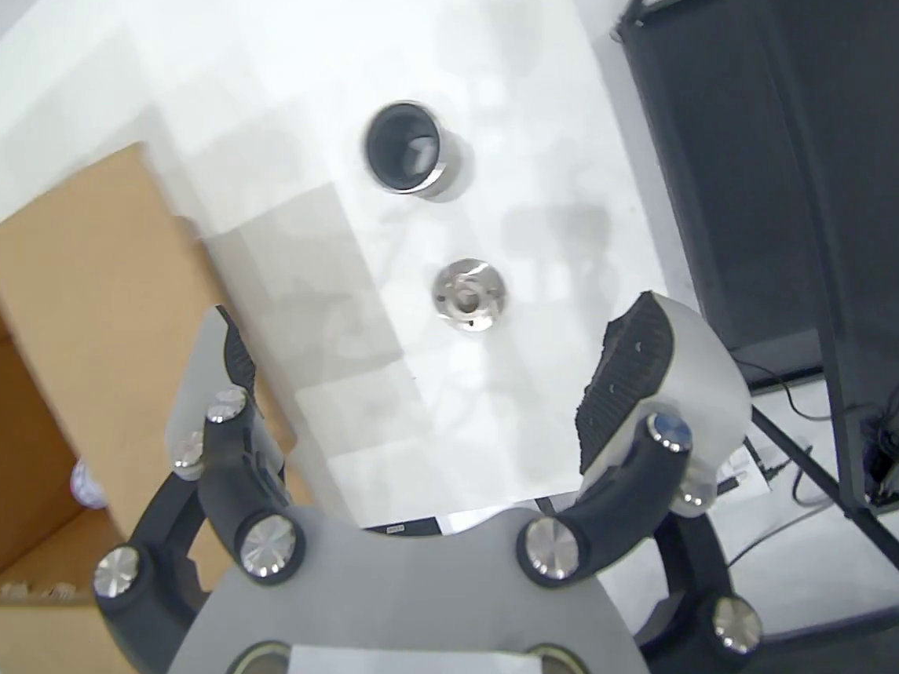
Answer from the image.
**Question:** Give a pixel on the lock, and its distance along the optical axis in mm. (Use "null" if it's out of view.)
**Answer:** null

**Question:** Give the pixel coordinates of the small metal disc. (Use "null" if it's out of view.)
**Answer:** (471, 297)

